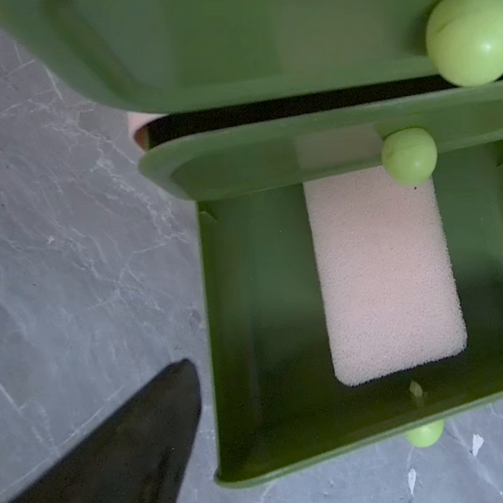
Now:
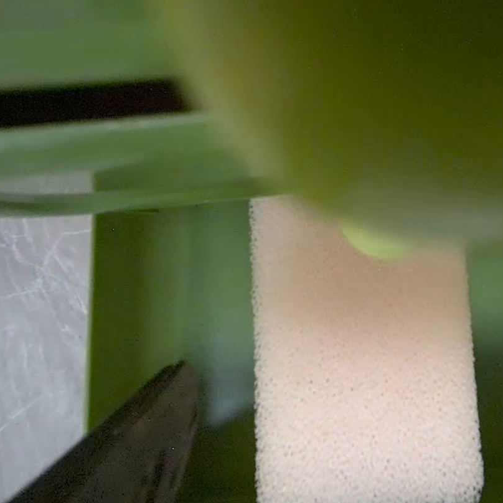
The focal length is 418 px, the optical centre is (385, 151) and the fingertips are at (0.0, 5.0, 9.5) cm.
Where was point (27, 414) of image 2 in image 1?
[120, 394]
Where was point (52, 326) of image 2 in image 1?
[133, 324]
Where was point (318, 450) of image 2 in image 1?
[368, 334]
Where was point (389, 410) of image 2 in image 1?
[406, 303]
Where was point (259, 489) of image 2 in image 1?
[336, 364]
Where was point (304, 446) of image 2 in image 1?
[359, 332]
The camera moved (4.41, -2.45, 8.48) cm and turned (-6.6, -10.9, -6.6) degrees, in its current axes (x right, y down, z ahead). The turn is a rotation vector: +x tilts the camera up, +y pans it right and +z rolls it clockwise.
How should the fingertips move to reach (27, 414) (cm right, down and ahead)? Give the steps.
Match in image 1: (120, 394)
Lens distortion: small
With the camera's turn undone = (120, 394) rotated by (6.6, 10.9, 6.6) degrees = (211, 292)
Shift in x = 211 - 27 = 184 px
Pixels from centre = 211 - 385 = -174 px
Depth = (focal length · move right - pixels from centre · move ahead) / shift = (418 · 4.41 - (-174) · 8.48) / 184 = (1843.38 - (-1475.52)) / 184 = 3318.9 / 184 = 18.0 cm
Right of the camera ≈ -15.5 cm
Down from the camera ≈ 10.6 cm
Offset = (right, down, depth) - fingertips = (-15.5, 10.6, 18.0) - (0.0, 5.0, 9.5) = (-15.5, 5.6, 8.5) cm
Between the fingers? no
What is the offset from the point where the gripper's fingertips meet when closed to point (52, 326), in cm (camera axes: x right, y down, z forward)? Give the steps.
Match in image 1: (133, 324)
Lens distortion: small
With the camera's turn undone = (133, 324) rotated by (6.6, 10.9, 6.6) degrees = (225, 236)
Shift in x = 225 - 52 = 173 px
Pixels from centre = 225 - 385 = -160 px
Depth = (focal length · move right - pixels from centre · move ahead) / shift = (418 · 4.41 - (-160) · 8.48) / 173 = (1843.38 - (-1356.8)) / 173 = 3200.18 / 173 = 18.5 cm
Right of the camera ≈ -14.8 cm
Down from the camera ≈ 7.3 cm
Offset = (right, down, depth) - fingertips = (-14.8, 7.3, 18.5) - (0.0, 5.0, 9.5) = (-14.8, 2.3, 9.0) cm
Between the fingers? no
